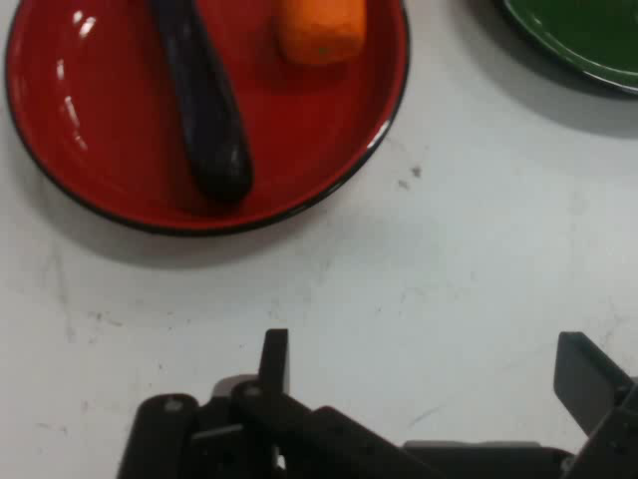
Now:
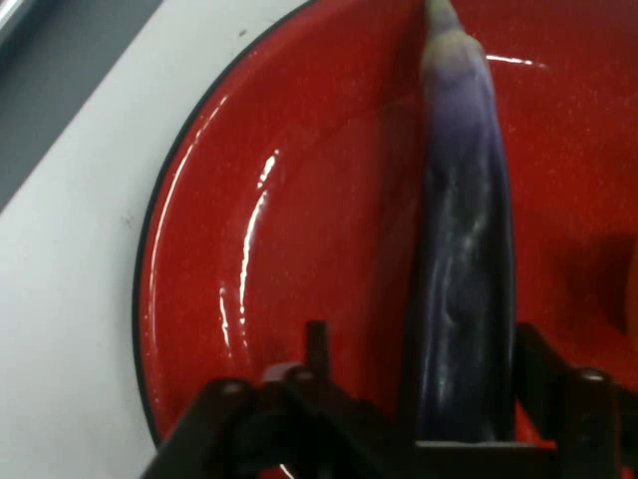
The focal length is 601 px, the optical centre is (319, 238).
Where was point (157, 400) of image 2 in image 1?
[43, 159]
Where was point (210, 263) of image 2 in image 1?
[54, 99]
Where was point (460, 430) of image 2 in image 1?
[200, 95]
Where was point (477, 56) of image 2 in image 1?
out of view
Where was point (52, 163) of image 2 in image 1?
out of view
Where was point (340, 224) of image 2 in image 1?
[126, 58]
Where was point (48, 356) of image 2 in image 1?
out of view
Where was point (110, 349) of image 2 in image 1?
[13, 175]
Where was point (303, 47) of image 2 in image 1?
out of view
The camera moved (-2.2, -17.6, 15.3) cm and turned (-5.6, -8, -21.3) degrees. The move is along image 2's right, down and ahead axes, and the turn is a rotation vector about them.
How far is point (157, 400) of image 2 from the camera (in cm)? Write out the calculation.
Match in image 1: (43, 159)
Lens distortion: small
Without the rotation = (43, 159) rotated by (5.6, 8, 21.3) degrees = (188, 26)
Shift in y = 26 - 400 = -374 px
Pixels from centre = 26 - 238 = -212 px
Depth = (focal length * move down - pixels from centre * move ahead) / shift = (601 * (-17.6) - (-212) * 15.3) / (-374) = (-10577.6 - (-3243.6)) / (-374) = -7334 / (-374) = 19.6 cm
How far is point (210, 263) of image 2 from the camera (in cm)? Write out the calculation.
Match in image 1: (54, 99)
Lens distortion: small
Without the rotation = (54, 99) rotated by (5.6, 8, 21.3) degrees = (217, -28)
Shift in y = -28 - 263 = -291 px
Pixels from centre = -28 - 238 = -266 px
Depth = (focal length * move down - pixels from centre * move ahead) / shift = (601 * (-17.6) - (-266) * 15.3) / (-291) = (-10577.6 - (-4069.8)) / (-291) = -6507.8 / (-291) = 22.4 cm
